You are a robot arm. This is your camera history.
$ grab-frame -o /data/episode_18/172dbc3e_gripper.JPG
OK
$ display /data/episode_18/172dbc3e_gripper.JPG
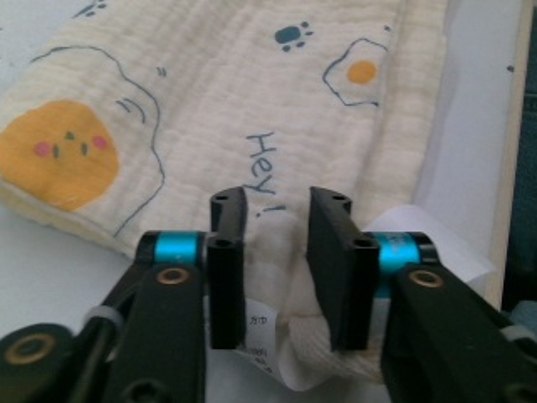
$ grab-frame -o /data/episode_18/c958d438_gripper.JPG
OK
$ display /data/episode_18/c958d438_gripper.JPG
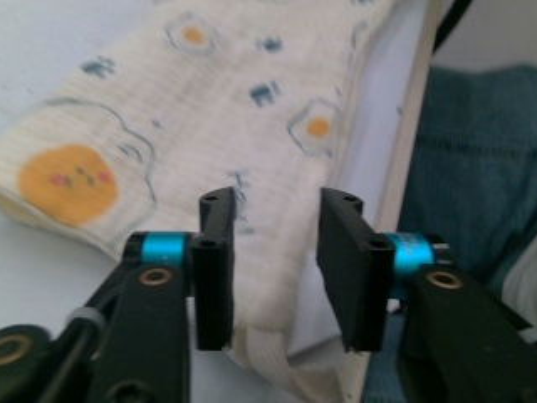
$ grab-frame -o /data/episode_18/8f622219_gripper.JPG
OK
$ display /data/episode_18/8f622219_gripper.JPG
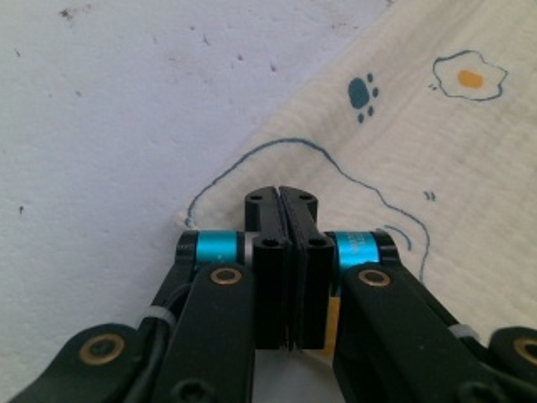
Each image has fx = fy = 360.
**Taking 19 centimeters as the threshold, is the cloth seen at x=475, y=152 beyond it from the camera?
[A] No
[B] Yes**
[A]

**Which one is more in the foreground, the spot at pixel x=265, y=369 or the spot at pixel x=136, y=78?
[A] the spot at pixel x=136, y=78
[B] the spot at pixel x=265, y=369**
[B]

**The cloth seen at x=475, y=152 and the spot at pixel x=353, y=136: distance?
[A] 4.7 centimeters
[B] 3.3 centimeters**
[A]

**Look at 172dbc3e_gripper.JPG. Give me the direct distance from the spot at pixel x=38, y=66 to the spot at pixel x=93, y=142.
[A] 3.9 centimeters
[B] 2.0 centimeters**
[A]

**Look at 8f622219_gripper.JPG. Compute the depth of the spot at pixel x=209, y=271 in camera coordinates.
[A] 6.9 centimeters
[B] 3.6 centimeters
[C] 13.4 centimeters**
[A]

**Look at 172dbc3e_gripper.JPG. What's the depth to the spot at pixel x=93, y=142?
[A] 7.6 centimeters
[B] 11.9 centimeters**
[B]

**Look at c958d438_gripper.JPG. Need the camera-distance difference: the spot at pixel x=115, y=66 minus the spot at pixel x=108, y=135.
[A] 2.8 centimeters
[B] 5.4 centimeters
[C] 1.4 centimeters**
[A]

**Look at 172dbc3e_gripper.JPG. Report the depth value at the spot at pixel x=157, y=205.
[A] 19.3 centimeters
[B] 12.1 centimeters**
[B]

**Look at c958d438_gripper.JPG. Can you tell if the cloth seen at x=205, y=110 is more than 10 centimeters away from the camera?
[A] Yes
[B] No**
[A]

